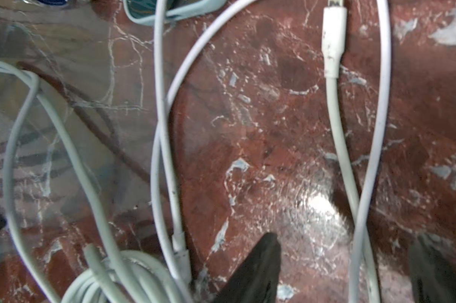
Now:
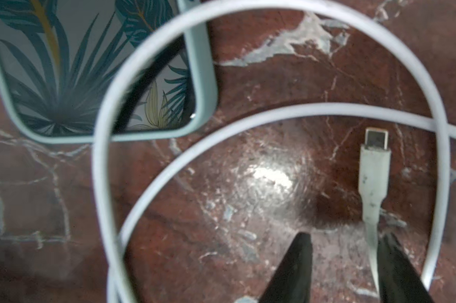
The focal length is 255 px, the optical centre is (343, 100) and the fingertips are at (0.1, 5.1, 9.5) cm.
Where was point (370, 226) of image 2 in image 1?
[329, 80]
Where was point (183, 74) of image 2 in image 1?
out of view
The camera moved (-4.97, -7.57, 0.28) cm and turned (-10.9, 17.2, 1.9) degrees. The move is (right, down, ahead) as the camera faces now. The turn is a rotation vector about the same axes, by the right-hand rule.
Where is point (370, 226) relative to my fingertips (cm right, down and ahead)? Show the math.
In image 1: (329, 80)
Lens distortion: small
Corrected for the turn = (329, 80) rotated by (10.9, -17.2, -1.9) degrees = (245, 28)
Disparity in y = 28 - 226 = -198 px
Pixels from centre = 28 - 100 = -72 px
Depth = (focal length · move down - pixels from centre · move ahead) / disparity = (255 · (-7.57) - (-72) · 0.28) / (-198) = (-1930.35 - (-20.16)) / (-198) = -1910.19 / (-198) = 9.6 cm
Right of the camera ≈ 1.0 cm
Down from the camera ≈ 4.5 cm
Offset = (right, down, depth) - fingertips = (1.0, 4.5, 9.6) - (0.1, 5.1, 9.5) = (0.9, -0.6, 0.1) cm
Between the fingers? yes
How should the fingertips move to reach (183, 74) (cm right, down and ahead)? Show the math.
In image 1: out of view, so can't triangulate
Estimated depth ≈ 8.6 cm
Right of the camera = (x - centre x) · depth / focal length = (183 - 343) · 8.6 / 255 = -5.4 cm
Down from the camera = (y - centre y) · depth / focal length = (74 - 100) · 8.6 / 255 = -0.9 cm
Offset = (right, down, depth) - fingertips = (-5.4, -0.9, 8.6) - (0.1, 5.1, 9.5) = (-5.5, -6.0, -0.9) cm
Between the fingers? no
